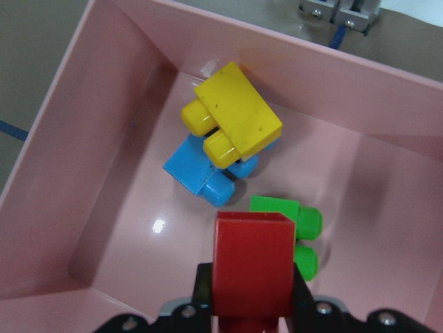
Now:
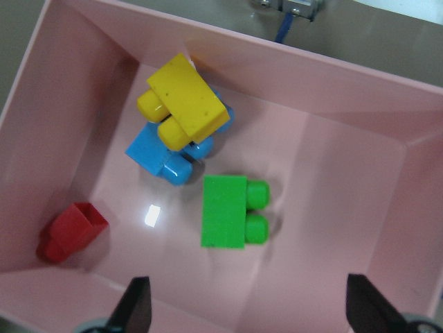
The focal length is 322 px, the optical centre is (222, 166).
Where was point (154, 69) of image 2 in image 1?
[193, 78]
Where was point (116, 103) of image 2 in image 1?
[151, 113]
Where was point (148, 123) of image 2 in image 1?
[190, 136]
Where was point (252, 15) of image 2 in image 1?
[301, 26]
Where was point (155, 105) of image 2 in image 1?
[202, 117]
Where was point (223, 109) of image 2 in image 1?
[280, 125]
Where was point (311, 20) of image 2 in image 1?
[365, 34]
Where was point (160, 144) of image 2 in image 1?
[201, 160]
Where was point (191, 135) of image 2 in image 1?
[242, 152]
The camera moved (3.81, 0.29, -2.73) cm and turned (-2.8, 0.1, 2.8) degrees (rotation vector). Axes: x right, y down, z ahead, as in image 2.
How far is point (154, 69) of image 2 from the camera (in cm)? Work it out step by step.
Match in image 1: (193, 78)
Lens distortion: small
Corrected for the turn = (193, 78) rotated by (2.8, -0.1, -2.8) degrees = (187, 62)
Shift in x = 187 - 154 = 33 px
Pixels from centre = 187 - 222 = -35 px
Depth = (focal length * move right - pixels from centre * move ahead) / shift = (322 * 3.81 - (-35) * (-2.73)) / 33 = (1226.82 - 95.55) / 33 = 1131.27 / 33 = 34.3 cm
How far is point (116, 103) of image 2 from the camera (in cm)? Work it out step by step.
Match in image 1: (151, 113)
Lens distortion: small
Corrected for the turn = (151, 113) rotated by (2.8, -0.1, -2.8) degrees = (147, 100)
Shift in x = 147 - 116 = 31 px
Pixels from centre = 147 - 222 = -75 px
Depth = (focal length * move right - pixels from centre * move ahead) / shift = (322 * 3.81 - (-75) * (-2.73)) / 31 = (1226.82 - 204.75) / 31 = 1022.07 / 31 = 33.0 cm
